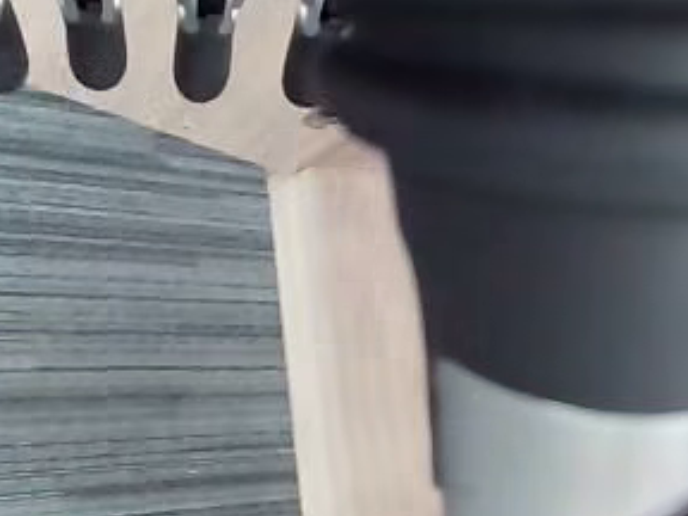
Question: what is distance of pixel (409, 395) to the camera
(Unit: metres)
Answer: 0.656

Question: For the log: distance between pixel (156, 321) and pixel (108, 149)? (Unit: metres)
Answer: 0.161

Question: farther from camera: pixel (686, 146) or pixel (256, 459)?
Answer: pixel (256, 459)

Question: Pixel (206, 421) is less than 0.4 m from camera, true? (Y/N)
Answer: N

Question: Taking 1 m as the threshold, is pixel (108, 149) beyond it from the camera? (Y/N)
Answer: N

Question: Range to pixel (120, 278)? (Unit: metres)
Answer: 0.591

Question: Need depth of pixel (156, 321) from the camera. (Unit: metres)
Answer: 0.599

